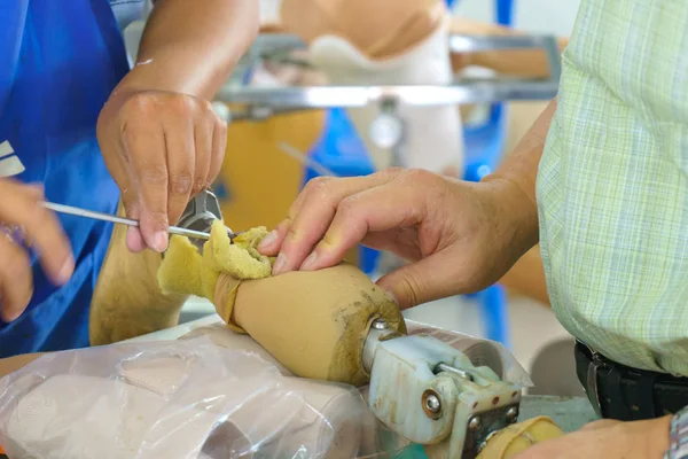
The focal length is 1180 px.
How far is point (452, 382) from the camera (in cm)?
71.2
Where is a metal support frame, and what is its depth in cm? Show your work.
Pixel: (395, 93)
Edge pixels: (219, 93), (560, 72)
Apparent size = √((560 - 219)² + (93 - 72)²) = 342 px
Real size ≈ 48.8 cm
Depth = focal length · real size / apparent size = 1180 · 48.8 / 342 = 168.4 cm
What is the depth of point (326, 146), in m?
1.896
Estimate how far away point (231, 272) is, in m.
0.854
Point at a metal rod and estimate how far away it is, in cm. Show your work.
Pixel: (118, 219)
Edge pixels: (43, 204), (209, 236)
Apparent size = √((209 - 43)² + (236 - 204)²) = 169 px
Real size ≈ 12.1 cm
Depth = focal length · real size / apparent size = 1180 · 12.1 / 169 = 84.5 cm
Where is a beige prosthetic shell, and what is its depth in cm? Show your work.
Pixel: (284, 304)
Edge pixels: (165, 256), (404, 332)
Apparent size = √((404 - 165)² + (332 - 256)²) = 251 px
Real size ≈ 17.2 cm
Depth = focal length · real size / apparent size = 1180 · 17.2 / 251 = 80.9 cm
